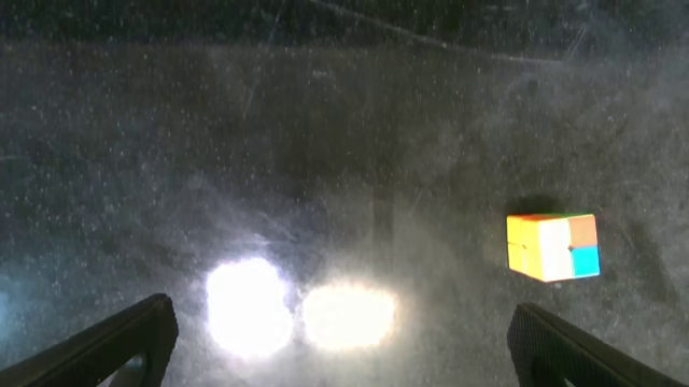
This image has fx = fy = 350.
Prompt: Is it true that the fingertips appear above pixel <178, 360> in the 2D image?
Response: Yes

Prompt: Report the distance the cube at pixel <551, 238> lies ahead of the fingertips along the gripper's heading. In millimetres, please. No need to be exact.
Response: Approximately 168 millimeters

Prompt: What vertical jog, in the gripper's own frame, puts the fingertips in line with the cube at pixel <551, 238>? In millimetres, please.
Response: Down: 93 millimeters

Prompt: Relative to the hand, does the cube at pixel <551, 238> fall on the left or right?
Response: Right

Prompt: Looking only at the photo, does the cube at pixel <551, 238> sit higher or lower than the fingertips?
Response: Higher

